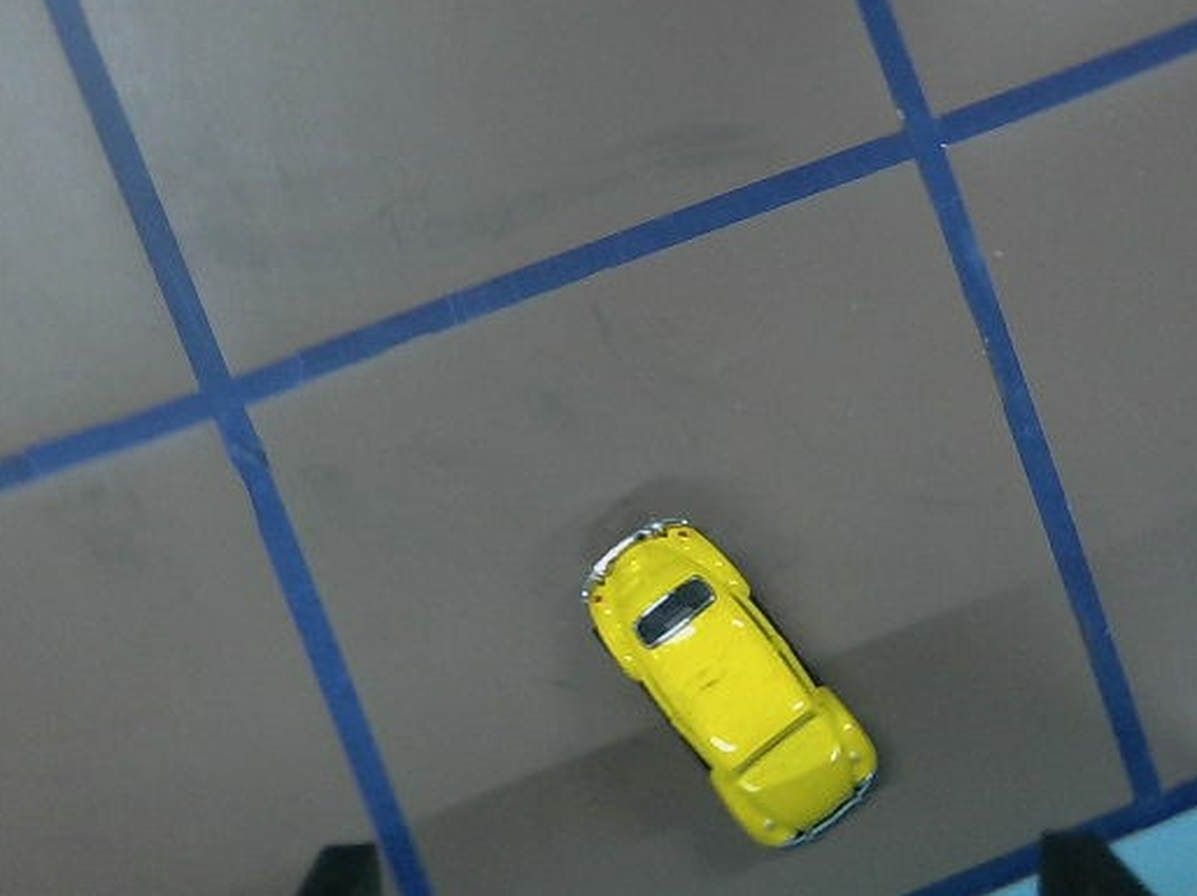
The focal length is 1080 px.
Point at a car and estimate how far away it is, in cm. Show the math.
Position in the image: (790, 762)
Edges: (617, 543), (836, 821)
Apparent span = √((836 - 617)² + (821 - 543)²) = 354 px
Actual span ≈ 11.3 cm
Distance from the camera = focal length × actual span / apparent span = 1080 × 11.3 / 354 = 34.5 cm
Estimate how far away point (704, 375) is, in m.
0.350
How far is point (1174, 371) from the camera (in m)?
0.359
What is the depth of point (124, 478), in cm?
34.0
